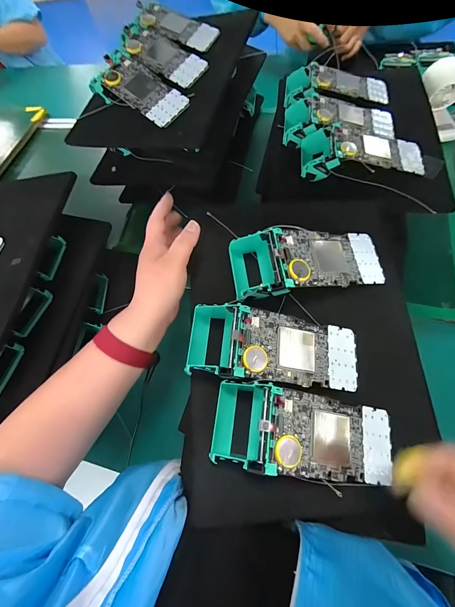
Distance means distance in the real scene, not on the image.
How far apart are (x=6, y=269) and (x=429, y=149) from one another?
620 millimetres

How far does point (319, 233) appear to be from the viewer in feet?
1.097

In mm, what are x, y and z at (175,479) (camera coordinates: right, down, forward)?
(-51, 175, 289)

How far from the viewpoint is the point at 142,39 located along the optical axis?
476 mm

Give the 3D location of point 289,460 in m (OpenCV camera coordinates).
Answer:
(0.051, 0.129, 0.238)

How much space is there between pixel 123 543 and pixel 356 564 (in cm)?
19.1

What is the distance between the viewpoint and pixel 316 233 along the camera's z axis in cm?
33.2

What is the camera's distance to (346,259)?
1.095 feet

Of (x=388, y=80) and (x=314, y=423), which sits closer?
(x=314, y=423)

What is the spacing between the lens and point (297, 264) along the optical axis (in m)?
0.306

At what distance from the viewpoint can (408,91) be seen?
1.648 ft

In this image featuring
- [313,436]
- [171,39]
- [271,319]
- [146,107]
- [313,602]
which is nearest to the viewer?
[313,602]

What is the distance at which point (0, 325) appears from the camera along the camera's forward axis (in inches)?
13.06

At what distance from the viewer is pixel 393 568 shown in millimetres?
270

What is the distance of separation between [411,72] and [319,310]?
1.728 feet

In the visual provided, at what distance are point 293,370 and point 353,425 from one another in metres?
0.075

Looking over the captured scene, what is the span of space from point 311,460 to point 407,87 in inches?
24.58

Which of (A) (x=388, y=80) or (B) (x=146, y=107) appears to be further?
(A) (x=388, y=80)

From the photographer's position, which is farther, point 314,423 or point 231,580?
point 314,423

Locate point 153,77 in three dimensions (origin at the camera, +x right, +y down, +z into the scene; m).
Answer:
(-0.116, -0.353, 0.453)

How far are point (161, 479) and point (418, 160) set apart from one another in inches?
20.82

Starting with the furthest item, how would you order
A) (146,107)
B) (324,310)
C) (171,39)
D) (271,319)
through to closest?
(171,39)
(146,107)
(324,310)
(271,319)

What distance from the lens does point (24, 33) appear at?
99.1 centimetres
